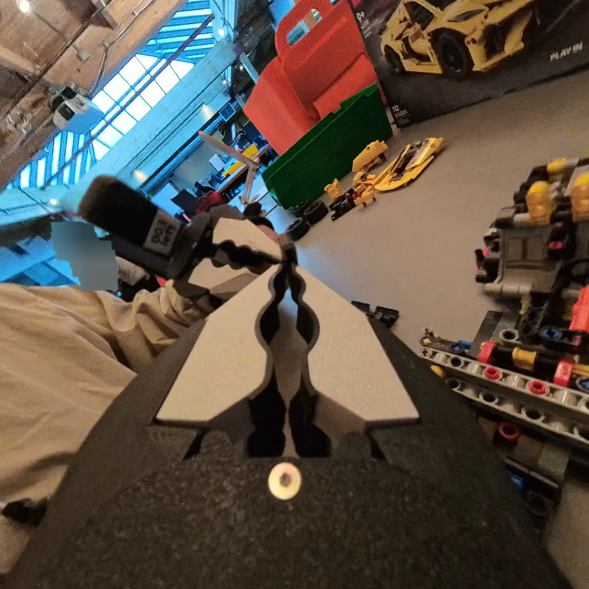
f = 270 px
<question>Does the surface at (x=297, y=494) lie farther from the camera than the surface at (x=451, y=54)? (Y/N)</question>
<answer>N</answer>
<question>depth from camera for the surface at (x=485, y=367)</question>
<answer>approximately 0.132 m</answer>
<question>Which is the far one, the surface at (x=425, y=419) or the surface at (x=269, y=115)?</question>
<answer>the surface at (x=269, y=115)</answer>
<question>The surface at (x=244, y=140) — depth?</question>
<answer>approximately 3.699 m</answer>
<question>At what distance from the camera does the surface at (x=515, y=150) appear?</question>
<answer>approximately 0.284 m</answer>
